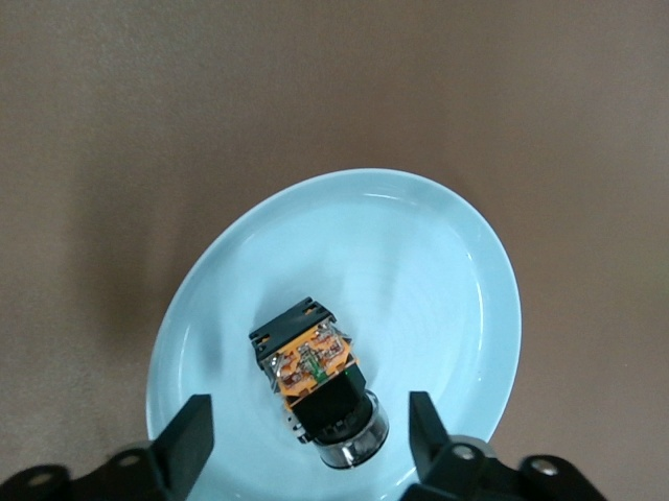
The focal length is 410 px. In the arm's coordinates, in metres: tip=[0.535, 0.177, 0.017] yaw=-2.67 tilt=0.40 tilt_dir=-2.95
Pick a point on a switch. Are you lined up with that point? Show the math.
Switch: pixel (315, 370)
Where the gripper would land: (312, 407)
Offset right in the picture ≈ 0.001 m
Offset up in the picture ≈ 0.019 m
Picture right, in the arm's axes = (cos(yaw), sin(yaw)) = (cos(-2.67), sin(-2.67)) = (-0.891, -0.454)
Picture up, in the arm's axes = (-sin(yaw), cos(yaw)) = (0.454, -0.891)
Move = offset right * picture right + offset up * picture up = 0.001 * (-0.891, -0.454) + 0.019 * (0.454, -0.891) = (0.008, -0.017) m
New position = tip + move = (0.535, 0.177) + (0.008, -0.017) = (0.543, 0.160) m
Length of the move = sqrt(0.008^2 + (-0.017)^2) = 0.019 m
Lined up (within 0.02 m)? 0.019 < 0.02, so yes
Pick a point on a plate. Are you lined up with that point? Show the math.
Plate: pixel (418, 262)
Where the gripper would land: (312, 407)
Offset right in the picture ≈ 0.066 m
Offset up in the picture ≈ 0.050 m
Picture right, in the arm's axes = (cos(yaw), sin(yaw)) = (cos(-2.67), sin(-2.67)) = (-0.891, -0.454)
Picture up, in the arm's axes = (-sin(yaw), cos(yaw)) = (0.454, -0.891)
Move = offset right * picture right + offset up * picture up = 0.066 * (-0.891, -0.454) + 0.050 * (0.454, -0.891) = (-0.036, -0.075) m
New position = tip + move = (0.535, 0.177) + (-0.036, -0.075) = (0.499, 0.102) m
Length of the move = sqrt((-0.036)^2 + (-0.075)^2) = 0.083 m
Lined up (within 0.02 m)? 0.083 >= 0.02, so no
